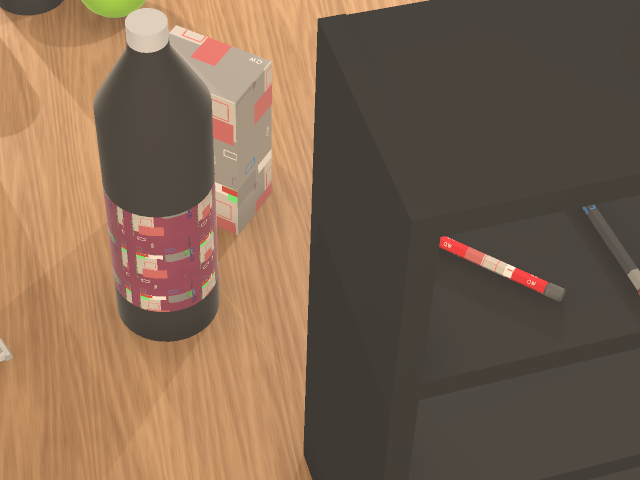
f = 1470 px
which one closer to camera, the spot at pixel (x=241, y=31) or the bottle at (x=159, y=185)?
Answer:
The bottle at (x=159, y=185).
Could you figure out which of the spot at pixel (x=135, y=448) and the pencil at (x=502, y=268) is farther away?
Answer:
The spot at pixel (x=135, y=448).
What's the camera depth reading for the spot at pixel (x=447, y=300) in centimeters?
Answer:
About 88.4 cm.
the spot at pixel (x=274, y=105) or the spot at pixel (x=159, y=90) nearer to camera
Answer:
The spot at pixel (x=159, y=90).
How much distance separates the camera from the spot at pixel (x=605, y=260) in centimeters?
Answer:
About 90.8 cm.
camera to the spot at pixel (x=473, y=405) distance pls
I need it in centimeters.
Answer:
About 100.7 cm.
